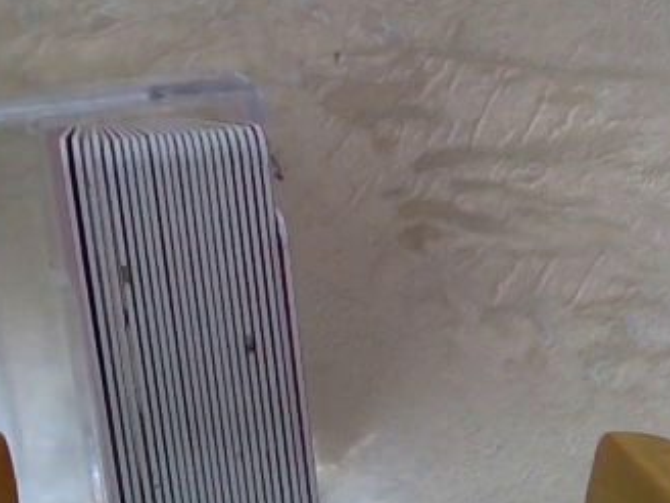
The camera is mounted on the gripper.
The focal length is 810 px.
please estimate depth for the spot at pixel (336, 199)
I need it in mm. Approx. 162 millimeters
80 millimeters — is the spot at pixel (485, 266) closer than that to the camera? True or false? False
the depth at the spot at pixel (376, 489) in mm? Approx. 176 millimeters
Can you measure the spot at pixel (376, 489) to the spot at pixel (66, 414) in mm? Approx. 71 millimeters
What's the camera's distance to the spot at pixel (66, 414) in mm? Approx. 182 millimeters
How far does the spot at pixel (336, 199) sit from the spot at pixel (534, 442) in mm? Approx. 63 millimeters
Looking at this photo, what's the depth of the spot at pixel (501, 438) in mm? Approx. 169 millimeters
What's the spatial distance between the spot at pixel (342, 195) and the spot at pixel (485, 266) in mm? Approx. 31 millimeters
